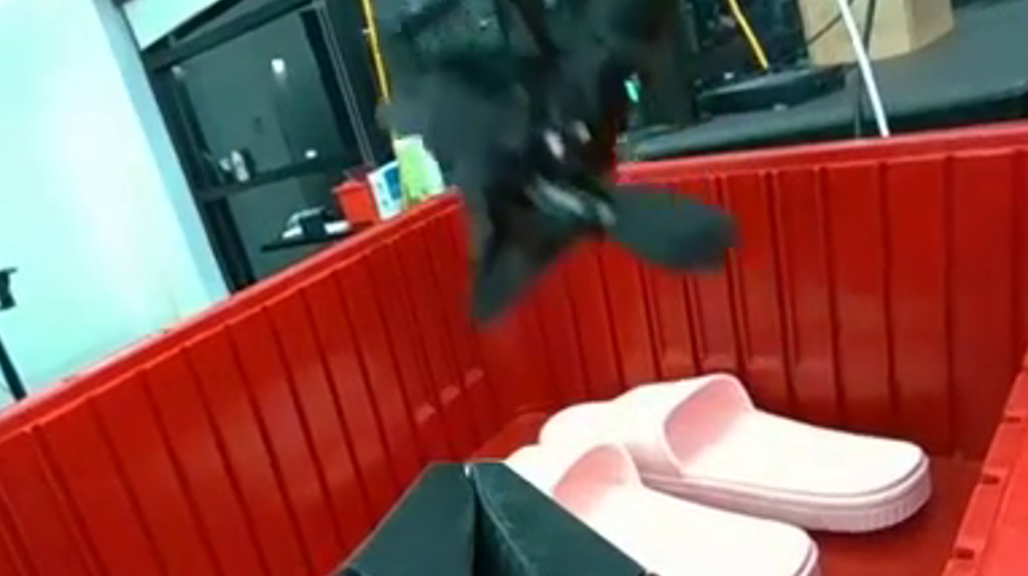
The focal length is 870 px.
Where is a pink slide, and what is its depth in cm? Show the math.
Location: (771, 466)
Edges: (604, 403), (918, 507)
Apparent span = √((918 − 604)² + (507 − 403)²) = 331 px
Physical span ≈ 20.8 cm
Depth = focal length × physical span ÷ apparent span = 870 × 20.8 ÷ 331 = 54.7 cm
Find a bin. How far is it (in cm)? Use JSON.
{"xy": [106, 534], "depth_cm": 47.6}
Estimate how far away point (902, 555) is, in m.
0.474
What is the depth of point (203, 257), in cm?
503.8
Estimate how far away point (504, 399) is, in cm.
74.5
